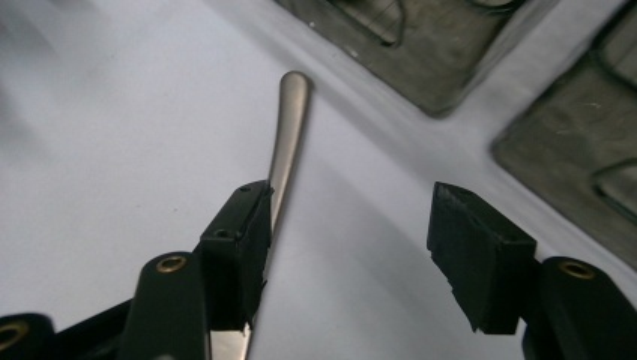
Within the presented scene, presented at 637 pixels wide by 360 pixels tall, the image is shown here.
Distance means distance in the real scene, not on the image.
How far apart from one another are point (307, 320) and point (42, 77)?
22.9 centimetres

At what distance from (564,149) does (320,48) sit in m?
0.13

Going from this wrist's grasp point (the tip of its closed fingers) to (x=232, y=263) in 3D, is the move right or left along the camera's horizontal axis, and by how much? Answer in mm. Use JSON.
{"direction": "left", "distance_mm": 27}

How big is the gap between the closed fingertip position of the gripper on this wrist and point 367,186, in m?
0.06

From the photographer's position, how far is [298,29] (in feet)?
0.65

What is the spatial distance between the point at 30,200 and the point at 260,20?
0.568 ft

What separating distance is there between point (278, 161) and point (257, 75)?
5.8 cm

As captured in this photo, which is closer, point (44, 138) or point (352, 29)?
point (352, 29)

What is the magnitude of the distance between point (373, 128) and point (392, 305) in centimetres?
8.9

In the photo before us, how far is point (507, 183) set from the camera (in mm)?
160

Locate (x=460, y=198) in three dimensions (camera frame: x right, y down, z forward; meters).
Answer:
(0.038, 0.005, 0.087)

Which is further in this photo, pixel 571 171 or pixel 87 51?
pixel 87 51

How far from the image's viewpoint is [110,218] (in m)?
0.18

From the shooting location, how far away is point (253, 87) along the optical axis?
7.53 inches

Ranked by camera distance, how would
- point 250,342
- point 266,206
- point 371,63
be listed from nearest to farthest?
point 266,206, point 250,342, point 371,63

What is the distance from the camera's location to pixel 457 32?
11.5 cm

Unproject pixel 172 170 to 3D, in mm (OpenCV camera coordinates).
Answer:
(-82, -6, 182)

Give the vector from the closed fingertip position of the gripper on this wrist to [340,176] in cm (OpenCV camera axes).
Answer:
(0.3, -0.9, 5.8)

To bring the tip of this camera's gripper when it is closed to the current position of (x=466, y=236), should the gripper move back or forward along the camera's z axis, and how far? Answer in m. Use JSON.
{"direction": "back", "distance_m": 0.031}

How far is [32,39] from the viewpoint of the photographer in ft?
0.73

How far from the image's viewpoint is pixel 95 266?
172mm

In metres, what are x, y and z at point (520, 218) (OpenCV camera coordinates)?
(0.096, 0.018, 0.154)

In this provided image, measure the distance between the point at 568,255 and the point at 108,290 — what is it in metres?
0.22

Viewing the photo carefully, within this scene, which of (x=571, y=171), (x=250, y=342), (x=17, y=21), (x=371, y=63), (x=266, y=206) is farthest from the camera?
(x=17, y=21)

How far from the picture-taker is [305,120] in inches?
7.11

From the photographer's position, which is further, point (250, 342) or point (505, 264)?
point (250, 342)

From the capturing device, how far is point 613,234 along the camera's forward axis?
5.34 inches
